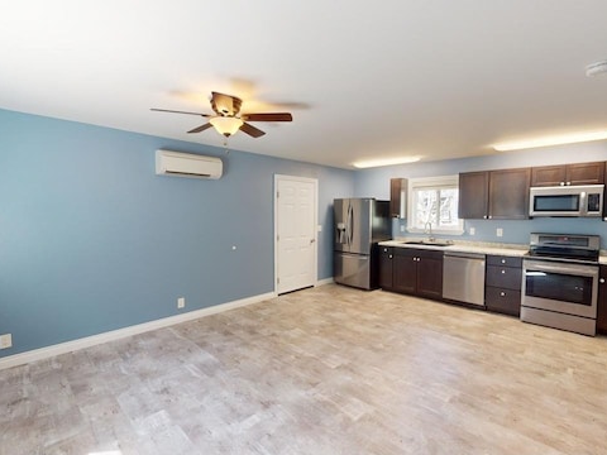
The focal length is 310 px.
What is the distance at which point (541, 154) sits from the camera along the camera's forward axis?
436 centimetres

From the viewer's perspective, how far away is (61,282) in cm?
341

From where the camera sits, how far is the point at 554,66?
1920 millimetres

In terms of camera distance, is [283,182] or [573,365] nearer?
[573,365]

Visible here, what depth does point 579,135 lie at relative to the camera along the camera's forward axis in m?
3.56

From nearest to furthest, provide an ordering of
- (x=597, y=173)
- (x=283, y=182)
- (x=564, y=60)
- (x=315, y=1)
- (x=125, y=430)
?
1. (x=315, y=1)
2. (x=564, y=60)
3. (x=125, y=430)
4. (x=597, y=173)
5. (x=283, y=182)

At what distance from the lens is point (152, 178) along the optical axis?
4016 millimetres

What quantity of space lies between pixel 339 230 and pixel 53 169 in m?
4.38

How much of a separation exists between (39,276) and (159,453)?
233cm

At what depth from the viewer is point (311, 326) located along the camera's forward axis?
13.3 ft

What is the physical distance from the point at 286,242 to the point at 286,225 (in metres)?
0.29

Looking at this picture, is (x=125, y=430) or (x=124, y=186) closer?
(x=125, y=430)

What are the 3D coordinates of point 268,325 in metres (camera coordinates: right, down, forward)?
(-0.44, 1.28, 4.15)

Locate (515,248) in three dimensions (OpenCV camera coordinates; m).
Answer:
(3.25, 0.32, 4.63)

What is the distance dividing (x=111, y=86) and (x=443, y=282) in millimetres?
4825

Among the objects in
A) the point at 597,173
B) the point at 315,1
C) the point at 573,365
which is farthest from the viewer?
the point at 597,173

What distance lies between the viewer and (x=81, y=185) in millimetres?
3508

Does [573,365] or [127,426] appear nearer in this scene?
[127,426]

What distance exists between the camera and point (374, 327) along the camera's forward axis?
3970 millimetres

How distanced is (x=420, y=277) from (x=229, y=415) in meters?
3.84

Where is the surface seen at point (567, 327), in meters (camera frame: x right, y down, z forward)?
(3.27, 1.25, 3.71)

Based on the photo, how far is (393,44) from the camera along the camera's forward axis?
176 centimetres

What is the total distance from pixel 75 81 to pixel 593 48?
3.39 meters
